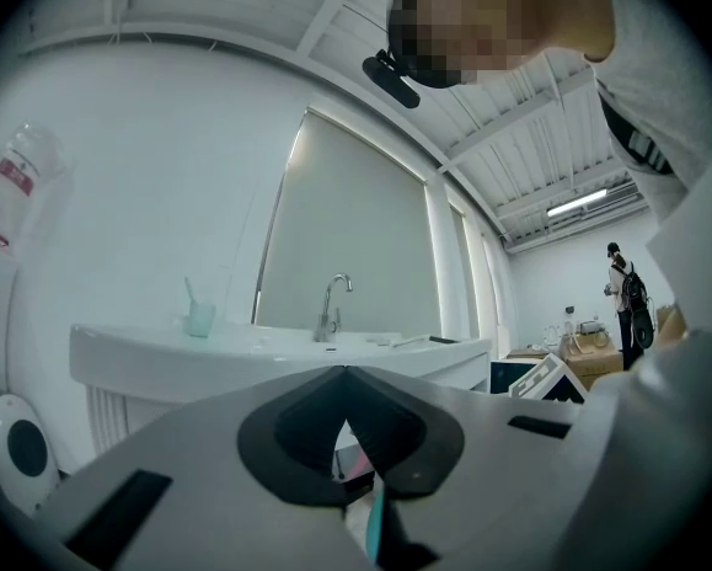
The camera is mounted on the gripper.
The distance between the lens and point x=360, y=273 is 115 cm.
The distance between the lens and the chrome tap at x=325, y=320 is 71 cm.
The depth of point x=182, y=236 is 49 cm.
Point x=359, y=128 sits 138 cm from the camera.
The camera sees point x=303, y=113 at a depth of 92 cm.
